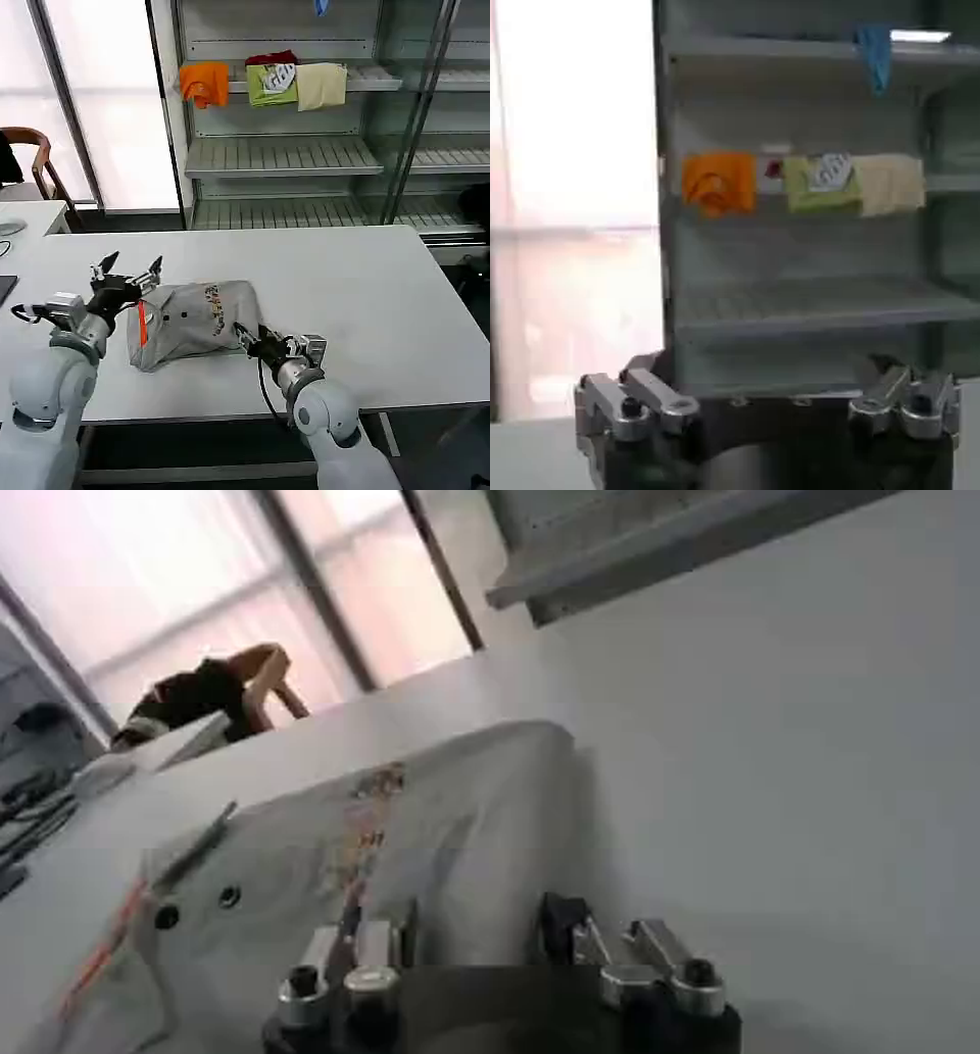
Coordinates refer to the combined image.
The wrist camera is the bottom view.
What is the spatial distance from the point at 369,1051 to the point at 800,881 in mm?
152

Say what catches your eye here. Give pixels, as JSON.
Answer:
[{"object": "shirt", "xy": [351, 841]}]

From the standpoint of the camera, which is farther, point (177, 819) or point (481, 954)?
point (177, 819)

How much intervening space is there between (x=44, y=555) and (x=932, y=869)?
2.635 m

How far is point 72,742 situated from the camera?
89.77 inches

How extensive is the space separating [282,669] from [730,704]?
1.547m

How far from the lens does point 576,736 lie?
355 mm

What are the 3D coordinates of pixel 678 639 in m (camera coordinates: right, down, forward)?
(0.125, -0.087, 0.407)

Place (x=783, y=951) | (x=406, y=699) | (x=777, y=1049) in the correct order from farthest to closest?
(x=406, y=699), (x=783, y=951), (x=777, y=1049)

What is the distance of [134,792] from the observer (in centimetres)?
76.0

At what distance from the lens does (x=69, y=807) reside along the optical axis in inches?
33.80

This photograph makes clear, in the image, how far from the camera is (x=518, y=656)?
1.721ft

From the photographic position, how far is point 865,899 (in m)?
0.184

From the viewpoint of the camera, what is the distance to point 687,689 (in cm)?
34.6

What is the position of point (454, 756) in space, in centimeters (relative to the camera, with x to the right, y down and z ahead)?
(-2.0, -0.8, 33.9)

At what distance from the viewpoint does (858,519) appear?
45.0 centimetres

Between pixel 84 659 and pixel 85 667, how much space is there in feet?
0.106

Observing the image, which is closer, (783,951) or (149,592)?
(783,951)
